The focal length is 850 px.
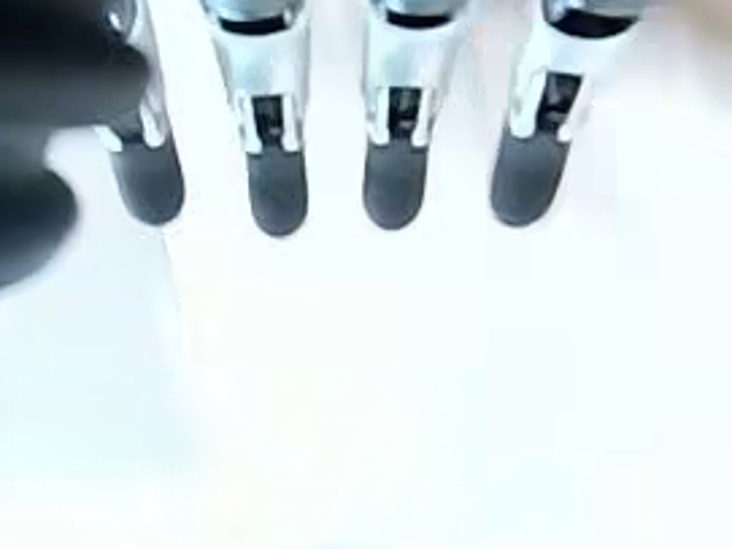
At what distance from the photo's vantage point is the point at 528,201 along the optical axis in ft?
0.549

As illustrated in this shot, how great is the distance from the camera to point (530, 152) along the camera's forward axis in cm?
15.7

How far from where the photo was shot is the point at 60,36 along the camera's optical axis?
61 millimetres

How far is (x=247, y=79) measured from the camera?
15.6cm

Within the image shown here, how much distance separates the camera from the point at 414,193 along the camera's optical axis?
170 mm

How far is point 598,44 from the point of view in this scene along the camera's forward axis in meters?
0.133

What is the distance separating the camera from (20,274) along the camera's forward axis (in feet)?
0.233

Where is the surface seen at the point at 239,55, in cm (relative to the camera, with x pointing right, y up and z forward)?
(-2.2, 3.8, 15.1)

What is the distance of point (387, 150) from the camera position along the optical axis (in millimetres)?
162

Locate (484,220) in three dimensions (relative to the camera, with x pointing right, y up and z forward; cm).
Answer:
(3.6, 1.6, 27.2)

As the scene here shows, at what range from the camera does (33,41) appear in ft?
0.193
